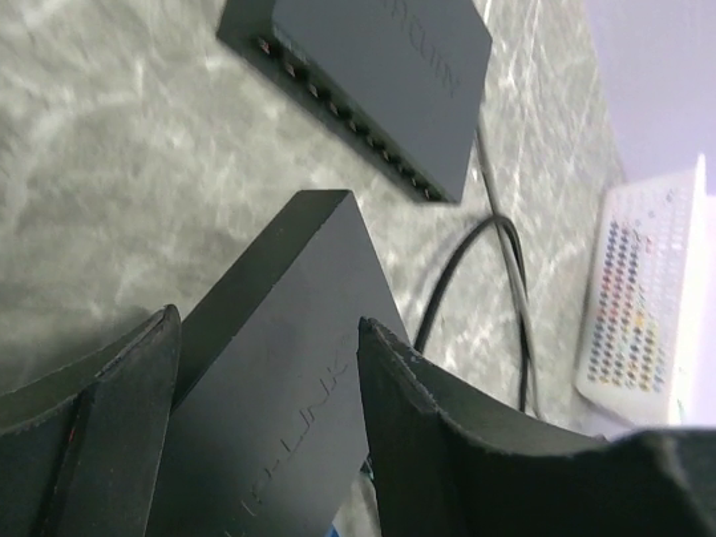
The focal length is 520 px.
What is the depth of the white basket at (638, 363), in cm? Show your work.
Real size ~ 29.9 cm
Edges: (629, 420), (664, 177)
Size in the image = sqrt((664 - 629)**2 + (420 - 177)**2) = 246 px
Depth = focal length * real size / size in the image = 520 * 29.9 / 246 = 63.2 cm
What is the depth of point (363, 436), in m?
0.214
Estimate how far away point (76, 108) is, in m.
0.138
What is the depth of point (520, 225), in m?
0.432
